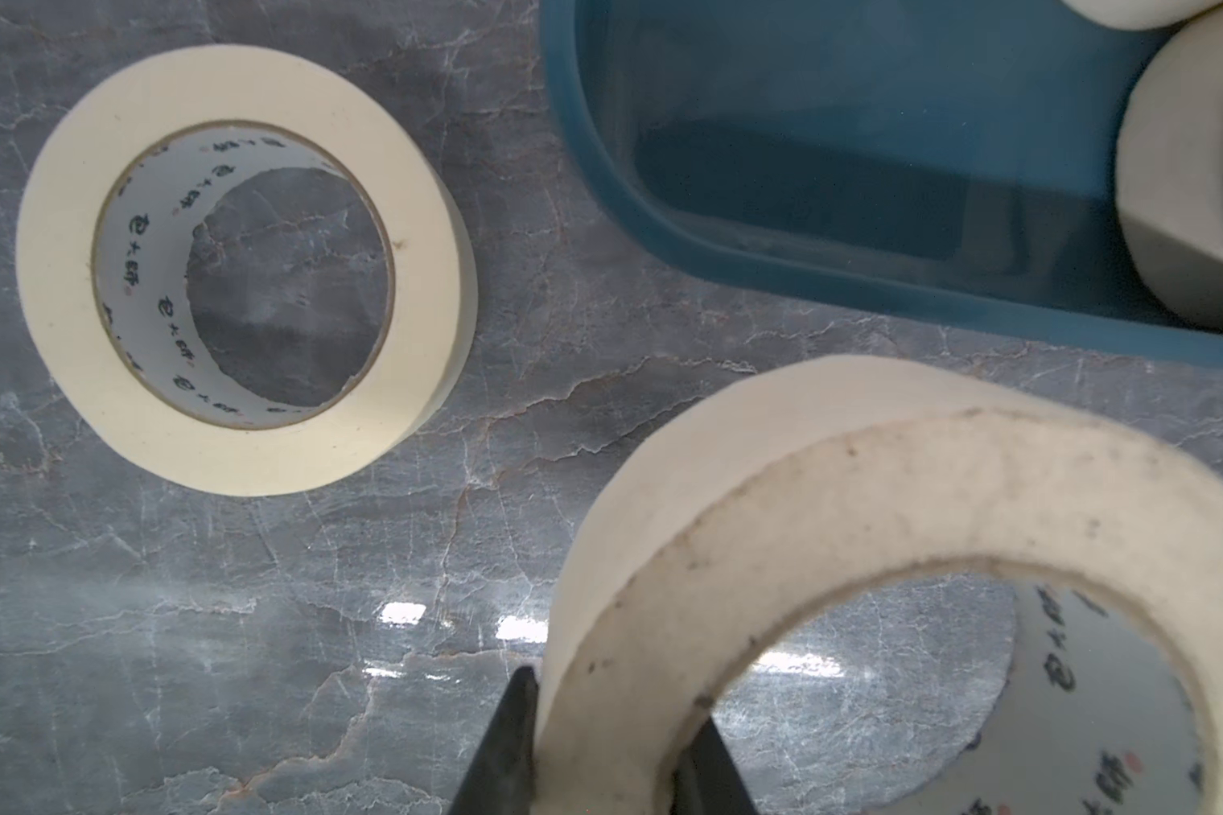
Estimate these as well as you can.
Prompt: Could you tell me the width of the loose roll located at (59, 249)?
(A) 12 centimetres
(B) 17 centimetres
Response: A

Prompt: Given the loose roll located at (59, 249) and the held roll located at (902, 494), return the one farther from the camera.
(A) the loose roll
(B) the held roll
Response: A

